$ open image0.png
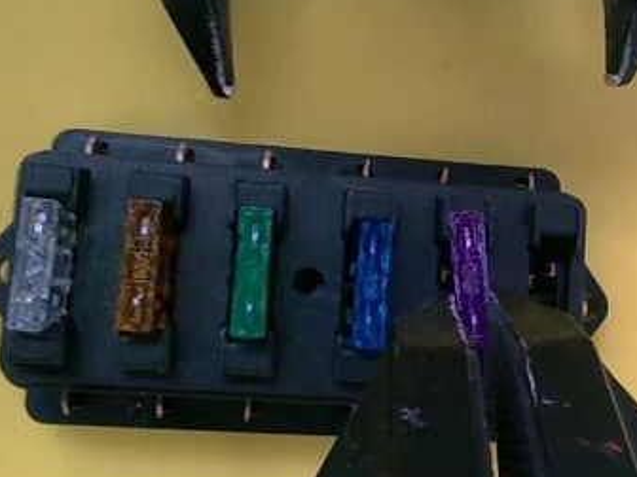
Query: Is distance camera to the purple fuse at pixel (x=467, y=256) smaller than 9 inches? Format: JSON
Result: {"result": true}
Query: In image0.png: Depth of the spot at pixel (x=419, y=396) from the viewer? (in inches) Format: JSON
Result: {"result_in": 2.7}
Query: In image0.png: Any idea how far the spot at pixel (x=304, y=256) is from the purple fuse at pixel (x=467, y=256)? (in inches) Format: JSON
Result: {"result_in": 1.0}
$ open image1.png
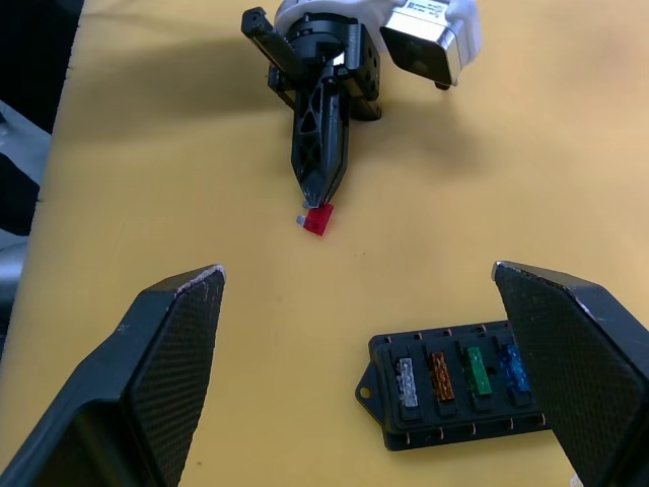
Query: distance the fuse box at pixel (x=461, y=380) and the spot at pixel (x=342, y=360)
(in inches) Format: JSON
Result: {"result_in": 2.2}
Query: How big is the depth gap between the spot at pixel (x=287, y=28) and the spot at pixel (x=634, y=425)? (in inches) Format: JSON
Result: {"result_in": 6.9}
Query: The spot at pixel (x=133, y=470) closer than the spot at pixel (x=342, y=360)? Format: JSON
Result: {"result": true}
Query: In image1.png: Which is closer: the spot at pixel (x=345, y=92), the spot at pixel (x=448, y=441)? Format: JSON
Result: {"result": "spot at pixel (x=448, y=441)"}
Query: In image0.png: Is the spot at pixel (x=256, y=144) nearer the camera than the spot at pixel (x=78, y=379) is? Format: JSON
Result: {"result": false}
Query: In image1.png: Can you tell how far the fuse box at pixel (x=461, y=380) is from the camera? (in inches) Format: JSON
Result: {"result_in": 6.7}
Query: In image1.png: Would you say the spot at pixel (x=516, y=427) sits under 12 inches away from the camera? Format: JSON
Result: {"result": true}
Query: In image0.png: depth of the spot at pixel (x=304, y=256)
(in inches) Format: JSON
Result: {"result_in": 4.6}
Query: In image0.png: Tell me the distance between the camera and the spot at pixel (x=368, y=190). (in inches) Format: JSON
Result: {"result_in": 4.6}
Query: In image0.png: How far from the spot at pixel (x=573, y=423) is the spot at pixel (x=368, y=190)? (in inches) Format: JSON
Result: {"result_in": 2.3}
